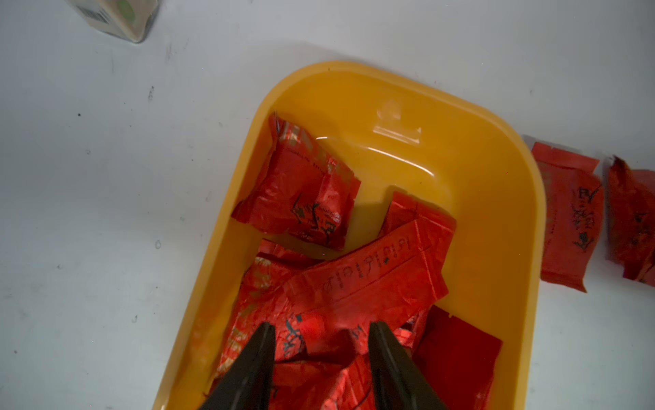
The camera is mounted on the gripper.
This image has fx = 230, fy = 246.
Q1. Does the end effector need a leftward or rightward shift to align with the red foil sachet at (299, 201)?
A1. I'd say left.

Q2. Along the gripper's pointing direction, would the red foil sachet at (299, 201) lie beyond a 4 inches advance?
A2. no

